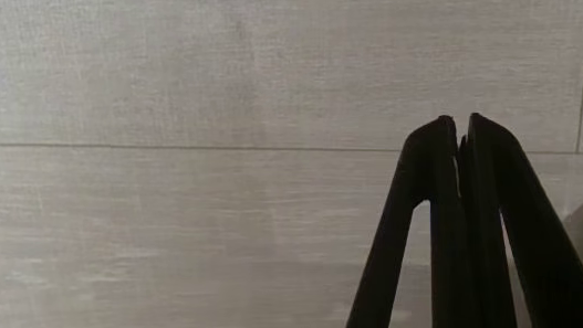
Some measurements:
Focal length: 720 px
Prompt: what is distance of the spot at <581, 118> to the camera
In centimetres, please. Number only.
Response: 45.1

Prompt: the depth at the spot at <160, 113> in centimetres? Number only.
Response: 49.6

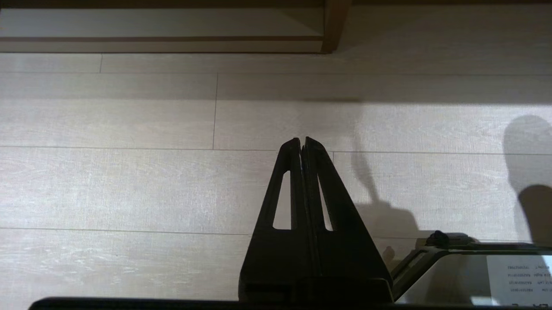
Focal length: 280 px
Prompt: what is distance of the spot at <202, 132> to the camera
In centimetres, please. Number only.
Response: 67.6

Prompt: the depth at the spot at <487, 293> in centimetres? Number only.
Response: 37.6

